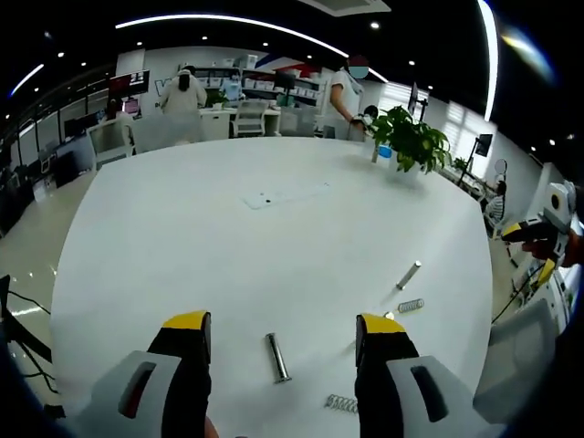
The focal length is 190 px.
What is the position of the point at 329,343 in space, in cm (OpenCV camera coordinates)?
(5.1, 13.8, 19.6)

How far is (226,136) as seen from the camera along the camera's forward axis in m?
2.470

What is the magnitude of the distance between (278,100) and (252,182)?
12.826ft

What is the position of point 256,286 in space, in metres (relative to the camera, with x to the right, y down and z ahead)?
(-0.041, 0.079, 0.251)

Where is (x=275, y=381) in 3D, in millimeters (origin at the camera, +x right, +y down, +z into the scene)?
(-13, 160, 153)

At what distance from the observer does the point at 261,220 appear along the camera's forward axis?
0.369m

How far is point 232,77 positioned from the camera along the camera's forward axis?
385.8 cm

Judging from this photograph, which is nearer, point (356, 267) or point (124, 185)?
point (356, 267)

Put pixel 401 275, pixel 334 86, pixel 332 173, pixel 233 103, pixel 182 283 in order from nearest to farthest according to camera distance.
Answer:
pixel 182 283 → pixel 401 275 → pixel 332 173 → pixel 334 86 → pixel 233 103

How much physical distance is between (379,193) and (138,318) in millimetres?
679

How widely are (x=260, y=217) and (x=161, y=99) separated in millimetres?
2318

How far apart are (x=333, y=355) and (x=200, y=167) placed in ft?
1.935

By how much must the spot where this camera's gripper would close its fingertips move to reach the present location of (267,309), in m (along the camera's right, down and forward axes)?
(-0.028, 0.044, 0.109)

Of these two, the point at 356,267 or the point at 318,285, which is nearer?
the point at 318,285

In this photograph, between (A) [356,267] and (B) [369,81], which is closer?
(A) [356,267]

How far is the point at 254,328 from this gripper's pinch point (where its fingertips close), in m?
0.112

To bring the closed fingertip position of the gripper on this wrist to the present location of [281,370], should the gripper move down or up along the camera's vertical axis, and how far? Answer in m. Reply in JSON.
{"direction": "down", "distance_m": 0.091}

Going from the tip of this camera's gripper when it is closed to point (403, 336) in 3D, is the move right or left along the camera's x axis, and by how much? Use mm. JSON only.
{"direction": "right", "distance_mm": 56}

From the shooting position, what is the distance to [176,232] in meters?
0.303

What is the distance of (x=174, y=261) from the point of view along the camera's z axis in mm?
254

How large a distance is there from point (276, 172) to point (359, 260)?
0.377 meters

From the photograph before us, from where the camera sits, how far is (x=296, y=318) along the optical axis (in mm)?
220

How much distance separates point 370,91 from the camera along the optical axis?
4646 mm

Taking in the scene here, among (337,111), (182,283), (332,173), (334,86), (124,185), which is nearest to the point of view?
(182,283)

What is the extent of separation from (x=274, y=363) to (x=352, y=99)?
5.653ft

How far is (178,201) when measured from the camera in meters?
0.379

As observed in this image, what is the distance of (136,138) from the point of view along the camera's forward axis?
0.672 metres
